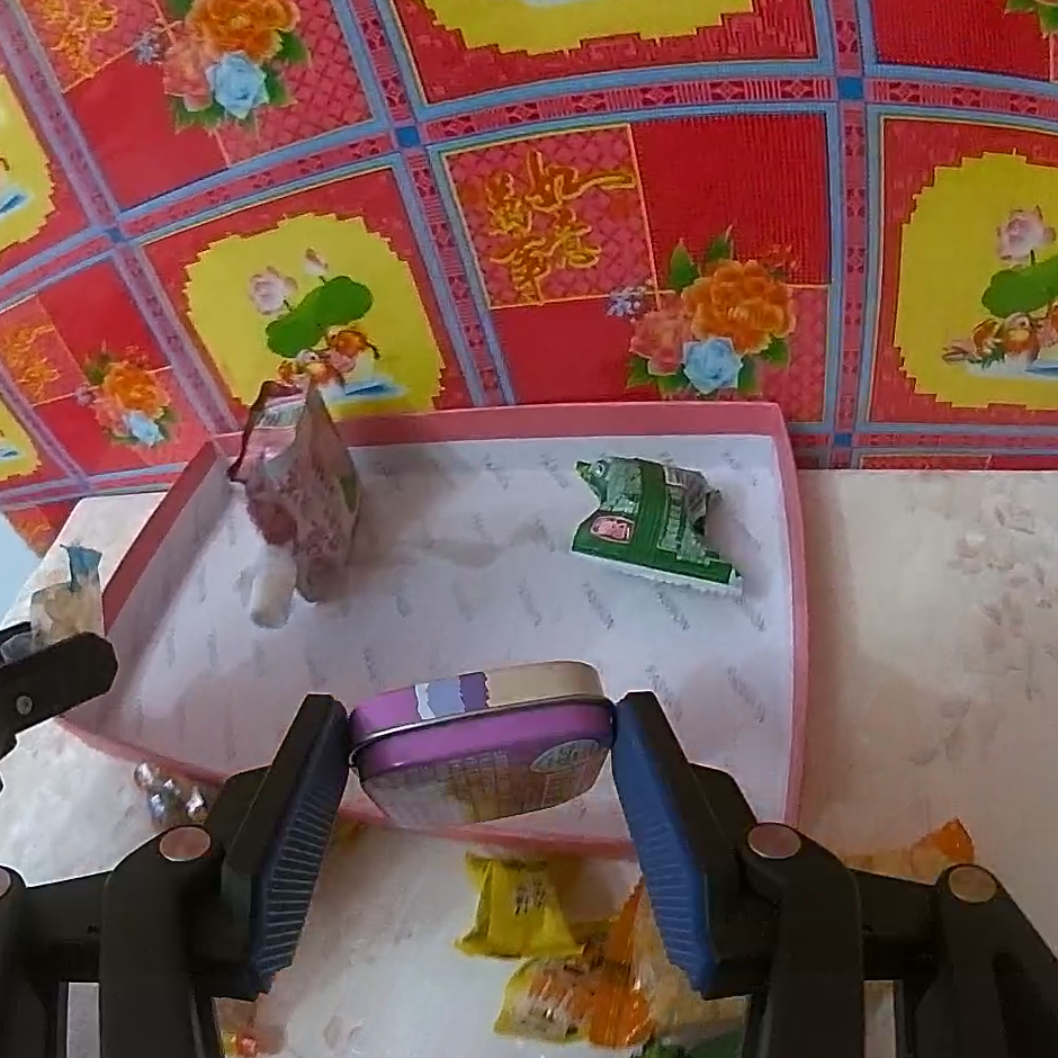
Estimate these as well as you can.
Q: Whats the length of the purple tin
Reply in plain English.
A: From one end to the other, the purple tin is roughly 1.8 inches.
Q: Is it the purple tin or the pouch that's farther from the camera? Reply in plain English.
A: Comparing the pouch and the purple tin, the more distant object is the pouch.
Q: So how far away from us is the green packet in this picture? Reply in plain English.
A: From the lens, the green packet is about 8.6 inches away.
